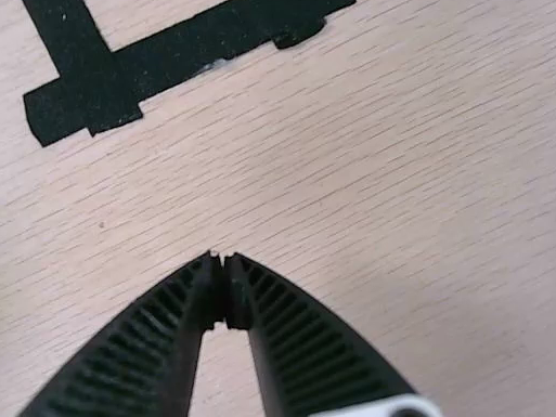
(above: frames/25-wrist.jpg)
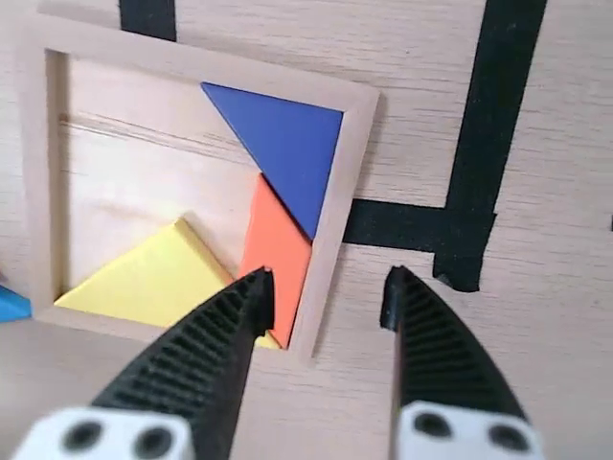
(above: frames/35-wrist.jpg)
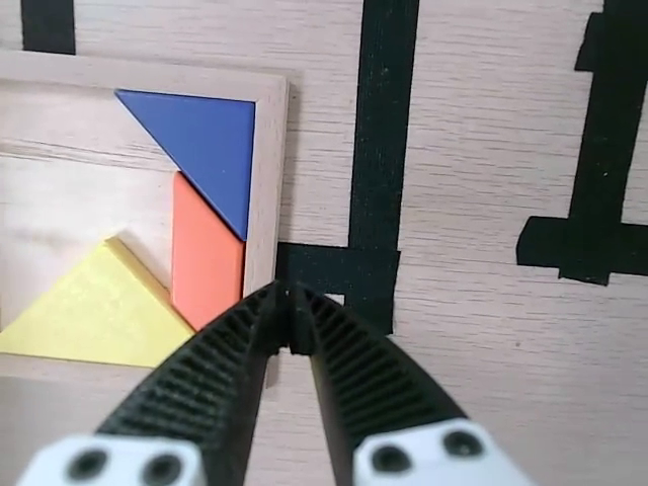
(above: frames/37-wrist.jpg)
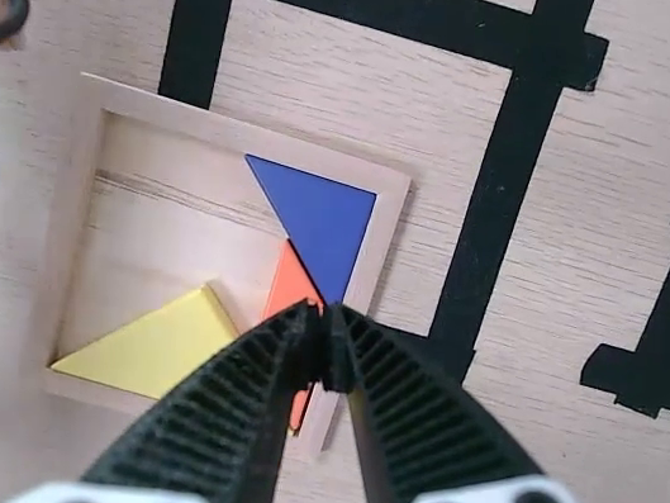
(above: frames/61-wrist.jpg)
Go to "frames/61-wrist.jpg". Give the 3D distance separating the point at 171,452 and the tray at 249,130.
~13.5 centimeters
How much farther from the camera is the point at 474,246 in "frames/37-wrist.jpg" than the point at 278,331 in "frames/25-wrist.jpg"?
6.8 centimeters
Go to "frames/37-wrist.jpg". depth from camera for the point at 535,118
~16.0 centimeters
